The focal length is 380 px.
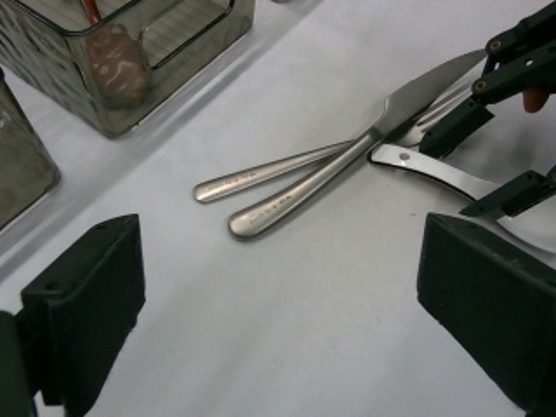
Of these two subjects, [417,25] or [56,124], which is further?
[417,25]

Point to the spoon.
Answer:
[532,212]

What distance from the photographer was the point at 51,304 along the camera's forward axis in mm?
59

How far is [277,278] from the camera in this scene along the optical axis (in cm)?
20.2

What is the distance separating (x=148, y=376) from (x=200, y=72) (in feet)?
0.652

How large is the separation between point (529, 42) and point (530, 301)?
19.4cm

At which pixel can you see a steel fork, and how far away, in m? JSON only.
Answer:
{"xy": [275, 172], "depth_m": 0.231}

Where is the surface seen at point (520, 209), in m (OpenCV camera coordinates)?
(0.129, 0.000, 0.209)

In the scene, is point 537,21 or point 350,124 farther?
point 350,124

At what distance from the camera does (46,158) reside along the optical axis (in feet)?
0.626

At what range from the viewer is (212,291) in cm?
19.4

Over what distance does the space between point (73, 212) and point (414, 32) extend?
0.960 feet

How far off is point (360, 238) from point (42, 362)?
181 millimetres

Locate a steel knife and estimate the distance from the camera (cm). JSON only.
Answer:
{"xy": [357, 152], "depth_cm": 24.0}

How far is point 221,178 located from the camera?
22.5cm

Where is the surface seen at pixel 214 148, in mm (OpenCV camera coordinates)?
(-40, -38, 236)

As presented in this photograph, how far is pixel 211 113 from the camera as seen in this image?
0.817ft

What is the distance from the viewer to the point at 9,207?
0.186 meters

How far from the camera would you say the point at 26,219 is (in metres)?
0.197

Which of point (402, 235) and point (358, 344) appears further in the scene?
point (402, 235)
